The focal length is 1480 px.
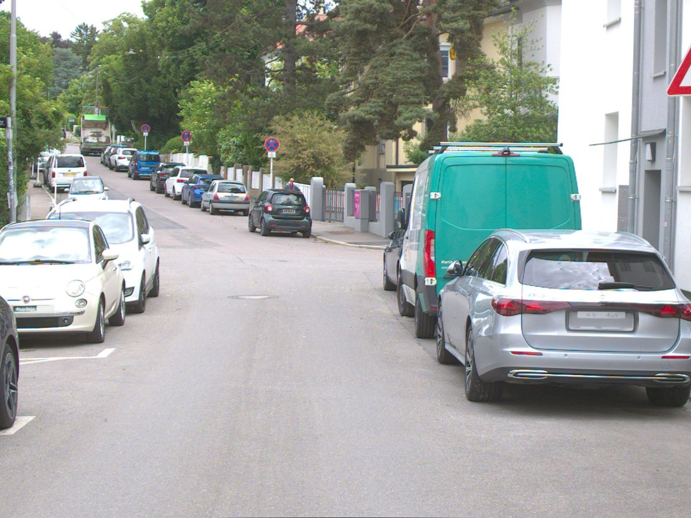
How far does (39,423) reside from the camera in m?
11.5

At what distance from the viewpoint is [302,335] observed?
729 inches

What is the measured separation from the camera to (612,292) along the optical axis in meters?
11.7

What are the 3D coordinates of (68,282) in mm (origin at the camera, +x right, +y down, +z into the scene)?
(-3291, 276, 17535)

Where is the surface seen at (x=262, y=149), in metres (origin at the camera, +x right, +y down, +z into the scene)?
(-3.98, -5.22, 70.92)

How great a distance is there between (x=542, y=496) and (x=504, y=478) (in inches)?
25.7

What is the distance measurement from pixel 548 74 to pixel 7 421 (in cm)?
3413

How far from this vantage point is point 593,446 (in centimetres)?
1052

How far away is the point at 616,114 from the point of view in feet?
82.6

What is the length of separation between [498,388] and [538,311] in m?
1.02

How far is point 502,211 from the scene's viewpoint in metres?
17.7

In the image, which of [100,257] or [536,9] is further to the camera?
[536,9]

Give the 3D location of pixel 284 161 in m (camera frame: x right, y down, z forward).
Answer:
(-2.81, -4.50, 68.71)

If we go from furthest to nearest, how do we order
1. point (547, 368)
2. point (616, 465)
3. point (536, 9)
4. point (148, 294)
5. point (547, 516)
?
point (536, 9)
point (148, 294)
point (547, 368)
point (616, 465)
point (547, 516)

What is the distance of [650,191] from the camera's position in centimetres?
2249

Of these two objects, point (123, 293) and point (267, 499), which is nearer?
point (267, 499)

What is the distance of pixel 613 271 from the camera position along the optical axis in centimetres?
1176

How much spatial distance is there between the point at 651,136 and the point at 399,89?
2460cm

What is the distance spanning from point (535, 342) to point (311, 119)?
52915 millimetres

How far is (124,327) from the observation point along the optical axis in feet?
66.4

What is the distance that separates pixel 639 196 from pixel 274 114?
1727 inches

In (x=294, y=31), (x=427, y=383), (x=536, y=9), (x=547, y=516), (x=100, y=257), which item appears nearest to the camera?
(x=547, y=516)

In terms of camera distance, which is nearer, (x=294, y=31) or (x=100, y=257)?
(x=100, y=257)
